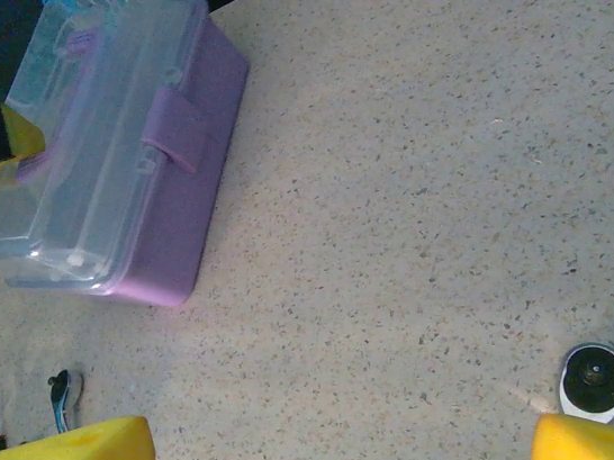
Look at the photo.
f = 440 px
Query: What is the depth gap between the gripper fingertips and the case at (164, 169), along the approach direction only?
[a] 0.560 metres
[b] 0.265 metres
Result: [b] 0.265 metres
Query: Give me the side offset to the case at (164, 169), measured from the fingertips.
[a] 0.132 metres left
[b] 0.132 metres right
Result: [a] 0.132 metres left
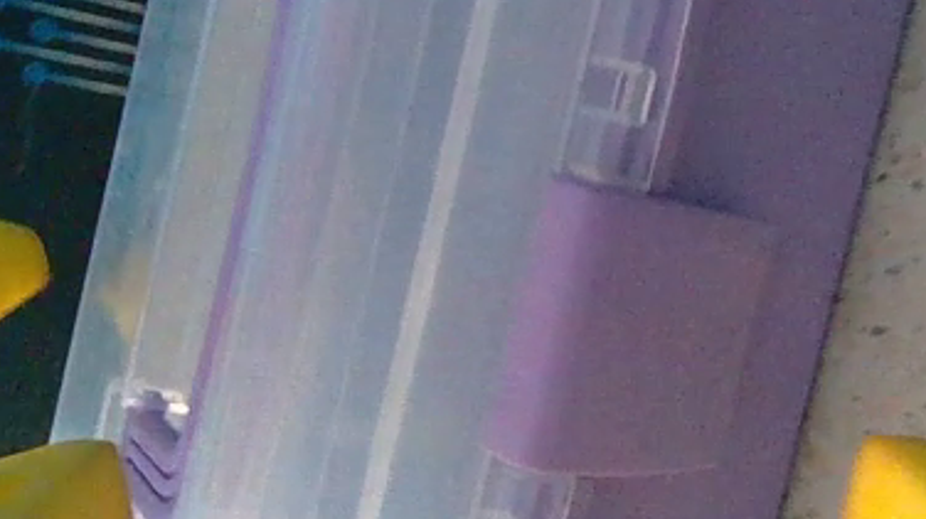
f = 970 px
Query: What is the depth gap between the gripper fingertips and the purple latch at (631, 333), along the approach direction only?
[a] 0.062 metres
[b] 0.017 metres
[c] 0.033 metres
Result: [a] 0.062 metres
Query: Give me the side offset to the purple latch at (631, 333), measured from the fingertips.
[a] 0.025 metres left
[b] 0.025 metres right
Result: [b] 0.025 metres right
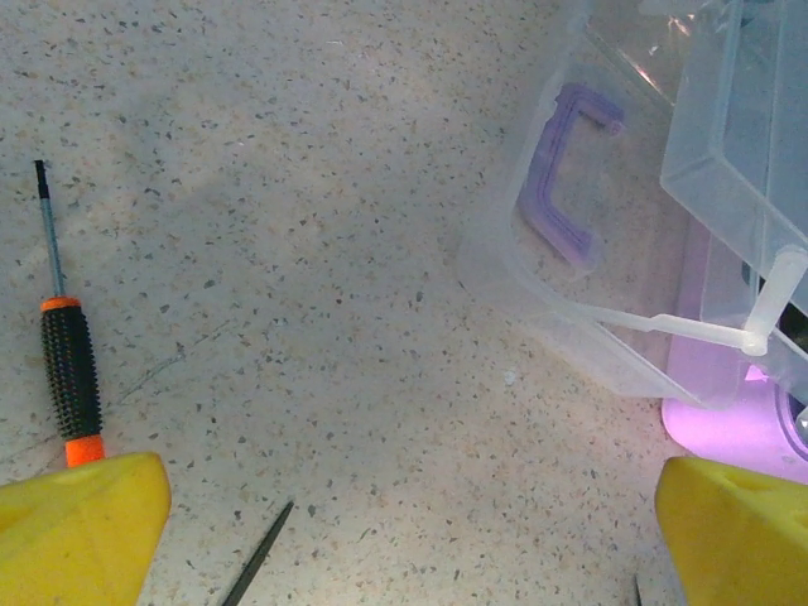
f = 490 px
Query: What is the depth gap between the gripper fingertips and the black-and-orange screwdriver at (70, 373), along the approach direction only?
[a] 0.202 metres
[b] 0.381 metres
[c] 0.107 metres
[d] 0.057 metres
Result: [d] 0.057 metres
Query: Give me the side offset to the black-and-orange screwdriver, measured from the fingertips.
[a] 0.107 metres right
[b] 0.107 metres left
Result: [b] 0.107 metres left
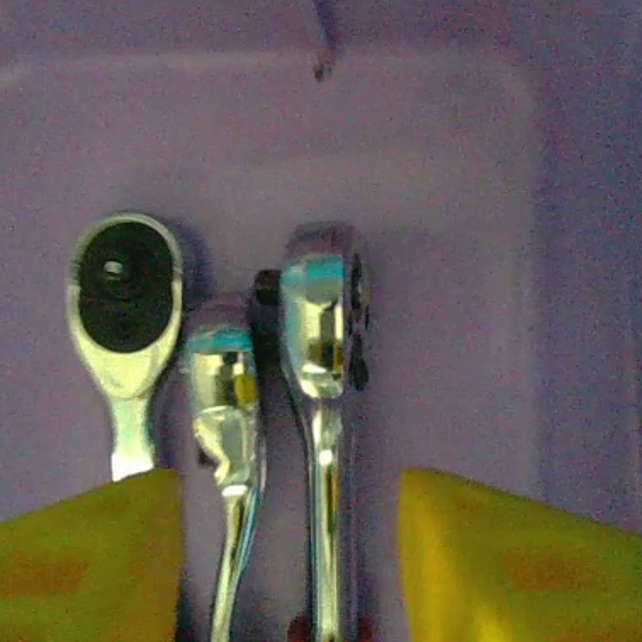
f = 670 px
Query: What is the depth gap between the gripper fingertips and the chrome ratchets at (320, 352), along the approach direction only?
[a] 0.040 metres
[b] 0.066 metres
Result: [a] 0.040 metres
Query: Give me the side offset to the chrome ratchets at (320, 352), measured from the fingertips. In m, please.
Result: 0.006 metres right
